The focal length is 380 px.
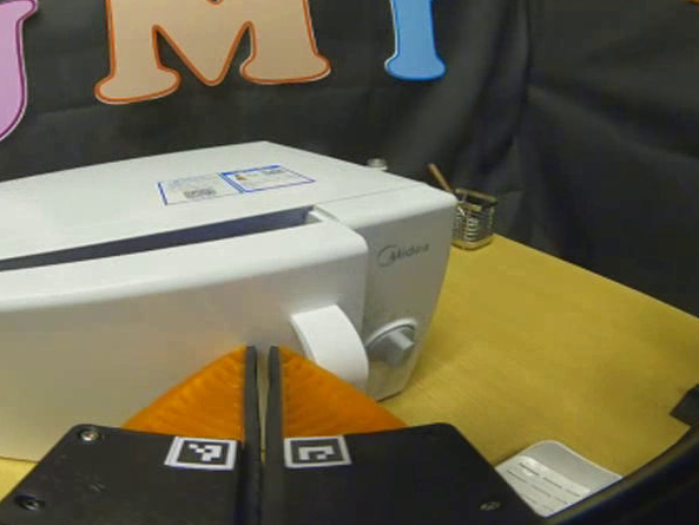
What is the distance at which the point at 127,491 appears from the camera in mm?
53

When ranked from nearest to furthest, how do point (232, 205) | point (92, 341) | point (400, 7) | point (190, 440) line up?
point (190, 440), point (92, 341), point (232, 205), point (400, 7)

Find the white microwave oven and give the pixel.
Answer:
(119, 256)

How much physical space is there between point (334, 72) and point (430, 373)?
53.1 cm

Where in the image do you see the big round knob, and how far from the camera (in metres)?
(397,341), 0.218 metres

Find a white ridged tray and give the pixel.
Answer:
[556,478]

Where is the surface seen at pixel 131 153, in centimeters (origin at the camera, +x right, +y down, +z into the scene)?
(-31.6, -17.9, 46.2)

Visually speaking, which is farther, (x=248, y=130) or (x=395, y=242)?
(x=248, y=130)

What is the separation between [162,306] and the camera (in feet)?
0.380

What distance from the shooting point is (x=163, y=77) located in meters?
0.424

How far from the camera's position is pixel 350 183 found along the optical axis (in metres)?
0.212

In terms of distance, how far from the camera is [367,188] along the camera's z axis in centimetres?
20.5

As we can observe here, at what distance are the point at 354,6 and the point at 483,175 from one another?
50.6 cm

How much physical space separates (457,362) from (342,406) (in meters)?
0.289

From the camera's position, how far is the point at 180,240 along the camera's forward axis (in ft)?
0.485

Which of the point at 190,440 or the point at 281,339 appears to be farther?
the point at 281,339

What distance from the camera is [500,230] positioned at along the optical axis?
0.891 meters

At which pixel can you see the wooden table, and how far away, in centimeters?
(568, 327), 41.1 centimeters

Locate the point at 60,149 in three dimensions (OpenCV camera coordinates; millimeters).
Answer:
(-408, -179, 398)

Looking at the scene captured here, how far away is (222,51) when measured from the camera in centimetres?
44.5

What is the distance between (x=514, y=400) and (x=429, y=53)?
26.76 inches
